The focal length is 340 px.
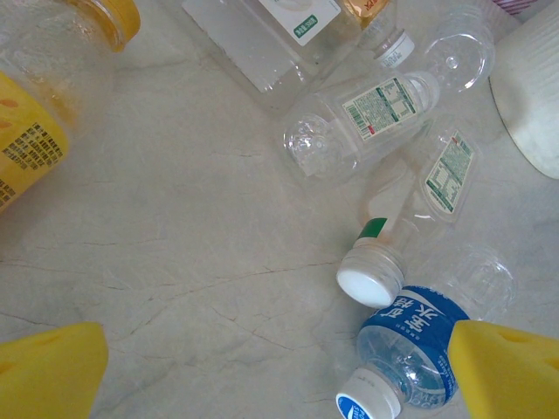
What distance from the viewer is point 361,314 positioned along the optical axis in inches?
9.81

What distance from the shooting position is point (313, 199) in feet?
0.83

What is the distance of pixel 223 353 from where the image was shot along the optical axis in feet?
0.64

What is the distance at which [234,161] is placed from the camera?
0.23 meters

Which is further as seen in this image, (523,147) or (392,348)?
(523,147)

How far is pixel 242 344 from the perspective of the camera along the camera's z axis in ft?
0.66

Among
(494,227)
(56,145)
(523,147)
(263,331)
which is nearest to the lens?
(56,145)

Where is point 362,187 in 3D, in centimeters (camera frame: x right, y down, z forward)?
(7.3, -1.9, 28.3)

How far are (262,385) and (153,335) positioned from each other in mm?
71

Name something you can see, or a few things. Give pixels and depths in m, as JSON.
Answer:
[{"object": "blue-labelled bottle", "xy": [410, 339], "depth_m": 0.193}, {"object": "white-capped bottle", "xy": [374, 275], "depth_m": 0.207}, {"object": "yellow-labelled bottle", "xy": [26, 144], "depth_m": 0.130}]

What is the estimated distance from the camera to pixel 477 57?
294 millimetres

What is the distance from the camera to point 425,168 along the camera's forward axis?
0.24 meters

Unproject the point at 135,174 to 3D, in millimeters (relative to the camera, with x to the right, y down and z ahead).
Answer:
(-79, -21, 196)

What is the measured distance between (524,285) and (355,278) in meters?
0.27

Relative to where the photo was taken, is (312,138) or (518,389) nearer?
(518,389)

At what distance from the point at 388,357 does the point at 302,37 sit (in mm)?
203

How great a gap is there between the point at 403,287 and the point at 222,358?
0.13m

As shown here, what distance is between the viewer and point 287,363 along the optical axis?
21.2cm
